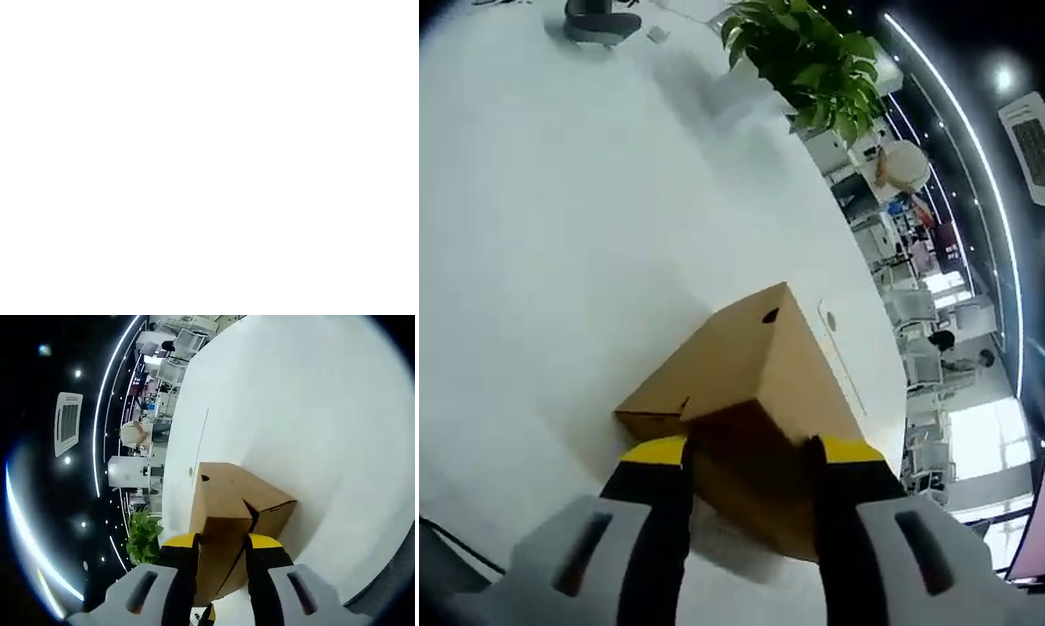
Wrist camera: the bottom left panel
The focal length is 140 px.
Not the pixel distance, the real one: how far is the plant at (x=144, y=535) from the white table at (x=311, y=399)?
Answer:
About 810 mm
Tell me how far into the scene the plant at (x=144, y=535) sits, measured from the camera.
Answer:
About 584 mm
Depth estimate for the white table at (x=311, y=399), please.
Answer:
About 145 mm
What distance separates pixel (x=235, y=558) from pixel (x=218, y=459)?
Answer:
About 271 mm
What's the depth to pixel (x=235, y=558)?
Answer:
About 128 mm
